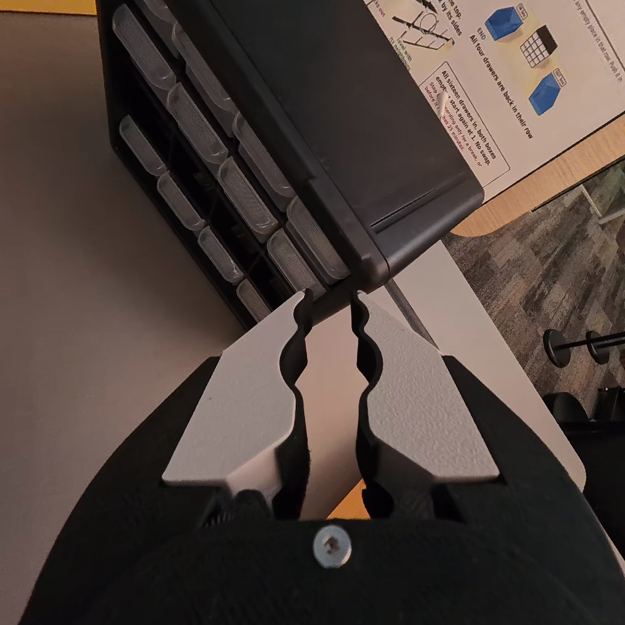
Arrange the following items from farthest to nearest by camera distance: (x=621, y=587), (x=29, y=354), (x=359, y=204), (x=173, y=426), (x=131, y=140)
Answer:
(x=131, y=140) → (x=29, y=354) → (x=359, y=204) → (x=173, y=426) → (x=621, y=587)

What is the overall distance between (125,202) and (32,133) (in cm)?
9.2

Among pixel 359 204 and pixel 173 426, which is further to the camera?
pixel 359 204

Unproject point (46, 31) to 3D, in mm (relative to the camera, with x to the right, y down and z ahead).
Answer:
(-271, -290, 366)

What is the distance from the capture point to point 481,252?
73.73 inches

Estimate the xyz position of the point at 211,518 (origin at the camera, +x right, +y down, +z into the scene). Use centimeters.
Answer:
(-1.8, 3.8, 6.0)

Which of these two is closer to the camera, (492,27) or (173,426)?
(173,426)

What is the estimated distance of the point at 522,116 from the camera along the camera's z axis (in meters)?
0.302

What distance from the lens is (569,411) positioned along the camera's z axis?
1649mm

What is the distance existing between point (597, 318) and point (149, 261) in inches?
120.79

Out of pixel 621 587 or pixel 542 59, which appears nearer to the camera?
pixel 621 587

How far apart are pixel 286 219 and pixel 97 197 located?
8.82 inches

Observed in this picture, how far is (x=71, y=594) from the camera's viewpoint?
50mm

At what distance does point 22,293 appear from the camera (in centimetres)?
28.7

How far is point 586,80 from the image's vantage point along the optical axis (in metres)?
0.271

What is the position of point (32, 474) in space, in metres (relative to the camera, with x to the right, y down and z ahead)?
(-0.205, 0.120, 0.255)

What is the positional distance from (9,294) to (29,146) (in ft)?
0.476

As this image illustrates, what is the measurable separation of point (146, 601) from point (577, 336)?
9.057 ft

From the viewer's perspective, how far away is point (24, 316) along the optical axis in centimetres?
28.3

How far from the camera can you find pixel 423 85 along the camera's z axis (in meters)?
0.338

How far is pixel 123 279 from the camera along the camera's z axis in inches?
12.72

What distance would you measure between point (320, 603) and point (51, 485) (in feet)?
0.995

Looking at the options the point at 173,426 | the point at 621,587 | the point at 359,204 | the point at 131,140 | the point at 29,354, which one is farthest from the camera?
the point at 131,140
